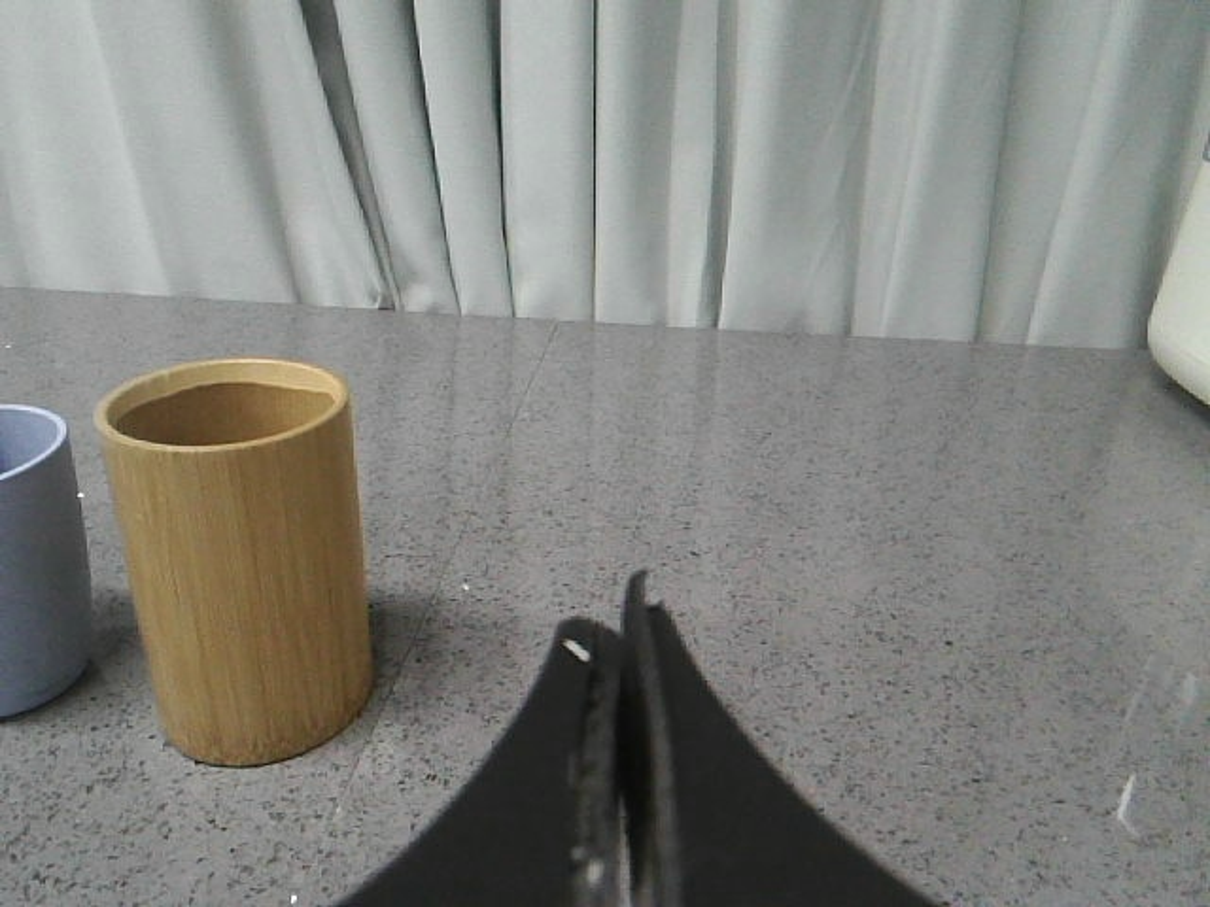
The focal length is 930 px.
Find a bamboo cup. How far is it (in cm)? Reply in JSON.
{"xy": [229, 452], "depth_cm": 29.2}
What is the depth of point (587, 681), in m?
0.094
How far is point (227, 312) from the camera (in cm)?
80.3
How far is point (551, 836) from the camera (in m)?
0.069
